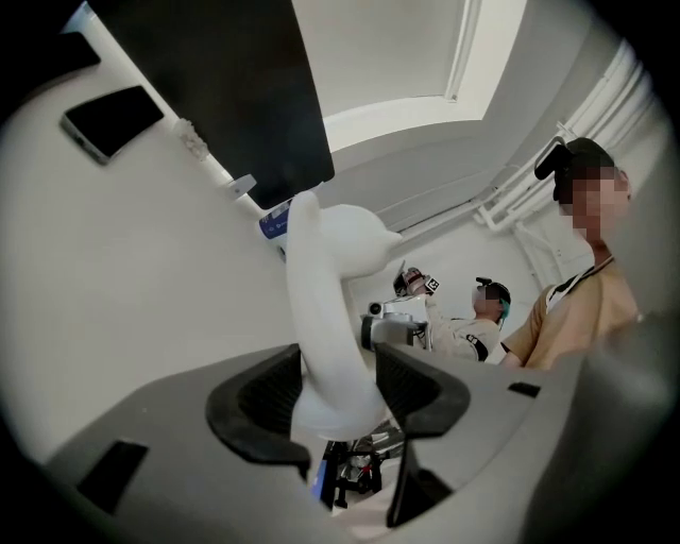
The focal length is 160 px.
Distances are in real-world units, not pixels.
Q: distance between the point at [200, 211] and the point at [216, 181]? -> 0.124 metres
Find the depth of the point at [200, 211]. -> 0.192 metres
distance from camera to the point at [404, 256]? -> 1.924 metres
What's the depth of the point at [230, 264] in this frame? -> 0.228 metres
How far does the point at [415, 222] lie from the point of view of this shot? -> 1.507 metres
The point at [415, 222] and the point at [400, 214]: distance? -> 0.478 metres
